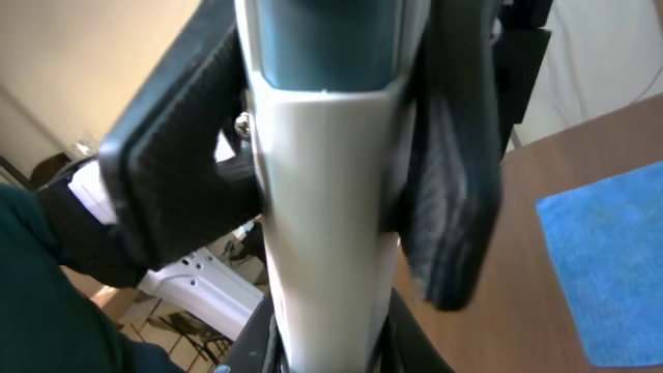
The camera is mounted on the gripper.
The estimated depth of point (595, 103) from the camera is 141 centimetres.
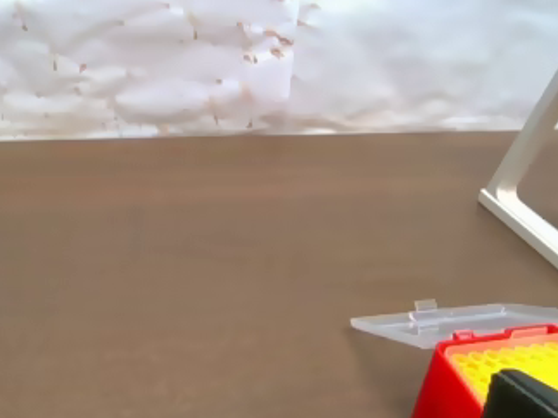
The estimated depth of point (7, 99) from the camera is 54 centimetres.
